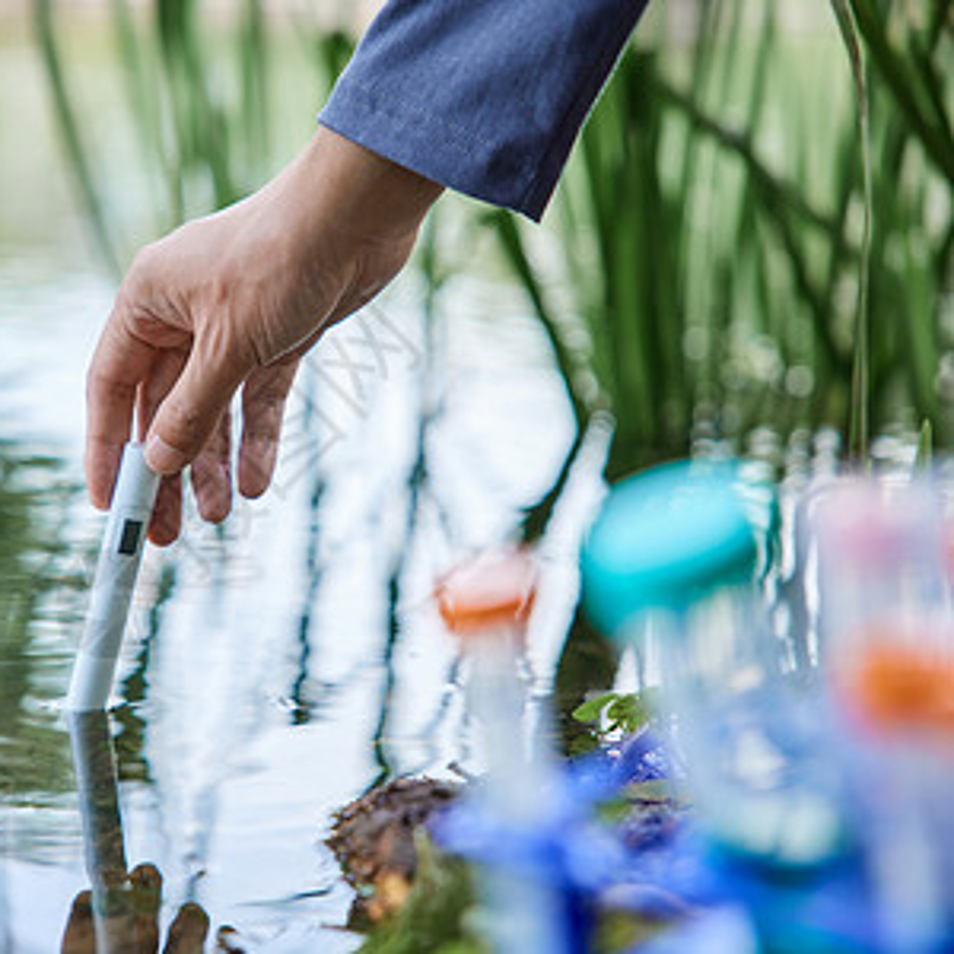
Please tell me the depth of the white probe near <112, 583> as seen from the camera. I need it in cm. 114.7
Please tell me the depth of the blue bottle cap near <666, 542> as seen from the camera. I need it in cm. 65.5
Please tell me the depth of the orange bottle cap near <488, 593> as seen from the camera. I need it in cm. 67.9
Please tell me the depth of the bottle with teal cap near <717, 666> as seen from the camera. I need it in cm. 70.4
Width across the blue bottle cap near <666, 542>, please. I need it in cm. 4.4
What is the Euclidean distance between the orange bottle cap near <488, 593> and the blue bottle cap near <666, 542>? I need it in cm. 4.7
